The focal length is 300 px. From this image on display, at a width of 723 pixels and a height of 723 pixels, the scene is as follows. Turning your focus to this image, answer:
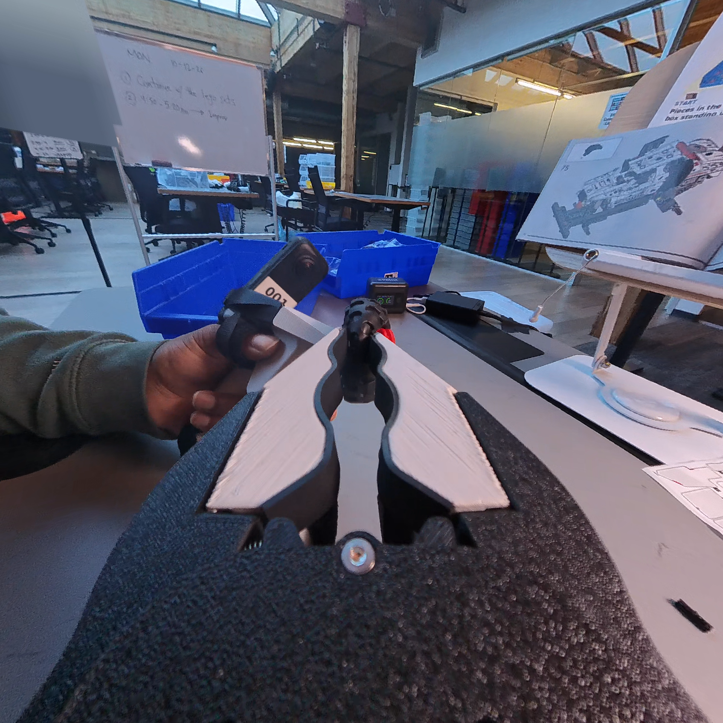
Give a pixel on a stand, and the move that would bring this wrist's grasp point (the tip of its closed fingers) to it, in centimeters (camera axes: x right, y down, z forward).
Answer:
(612, 320), offset (30.7, -3.6, 21.9)

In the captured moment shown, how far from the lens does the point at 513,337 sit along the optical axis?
52.9cm

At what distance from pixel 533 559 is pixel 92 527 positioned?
279mm

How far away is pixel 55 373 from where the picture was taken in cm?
23.0

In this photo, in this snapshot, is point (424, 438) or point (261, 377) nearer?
point (424, 438)

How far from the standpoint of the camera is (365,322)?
13.8 centimetres

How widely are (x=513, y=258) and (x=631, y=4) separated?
7.931 ft

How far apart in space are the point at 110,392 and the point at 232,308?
4.79 inches

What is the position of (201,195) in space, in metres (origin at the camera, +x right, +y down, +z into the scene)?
(-1.253, -1.300, 2.378)

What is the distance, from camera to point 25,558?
0.19 meters

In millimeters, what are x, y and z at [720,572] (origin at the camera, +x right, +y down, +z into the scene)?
(246, 145, 208)

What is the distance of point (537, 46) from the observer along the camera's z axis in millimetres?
3504

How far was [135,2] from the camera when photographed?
14.632 ft

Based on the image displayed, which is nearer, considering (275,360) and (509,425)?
(275,360)

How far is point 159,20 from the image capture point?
4649 mm

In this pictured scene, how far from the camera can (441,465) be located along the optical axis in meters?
0.07

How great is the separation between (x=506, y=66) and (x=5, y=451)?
5736 millimetres

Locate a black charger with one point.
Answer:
[453,305]
